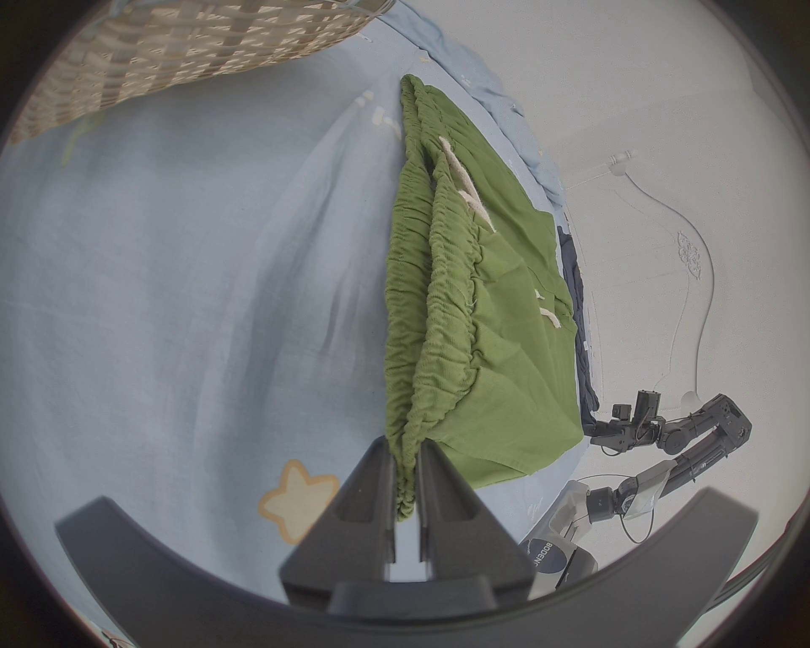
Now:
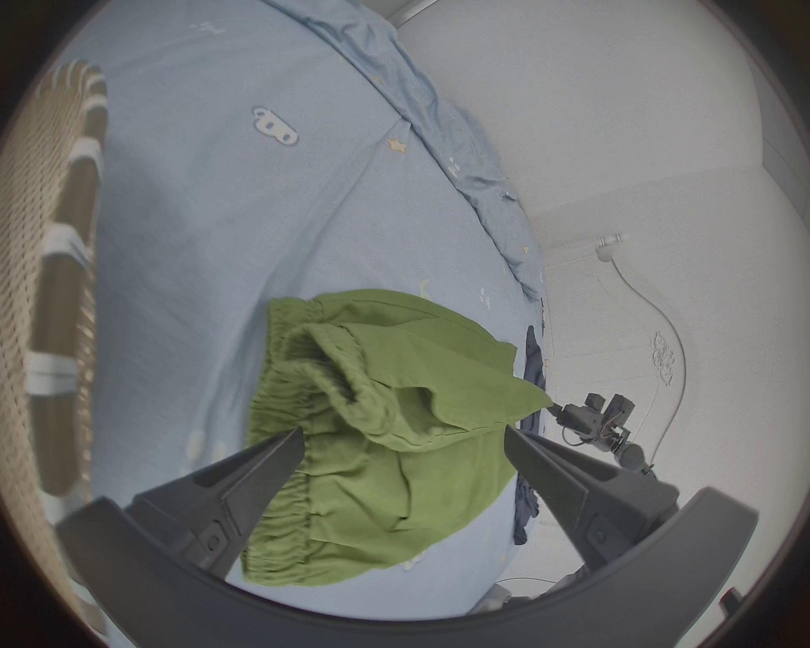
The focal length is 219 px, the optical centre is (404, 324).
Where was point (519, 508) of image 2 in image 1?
[581, 384]
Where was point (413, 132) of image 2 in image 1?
[430, 57]
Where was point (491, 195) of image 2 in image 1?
[500, 103]
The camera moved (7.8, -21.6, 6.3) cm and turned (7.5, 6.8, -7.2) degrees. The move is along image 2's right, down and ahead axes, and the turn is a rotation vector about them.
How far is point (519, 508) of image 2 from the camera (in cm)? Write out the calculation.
In image 1: (581, 384)
Lens distortion: too large to triangulate
Estimated depth ≈ 43.5 cm
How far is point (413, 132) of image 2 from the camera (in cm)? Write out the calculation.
In image 1: (430, 57)
Lens distortion: too large to triangulate
Estimated depth ≈ 32.7 cm
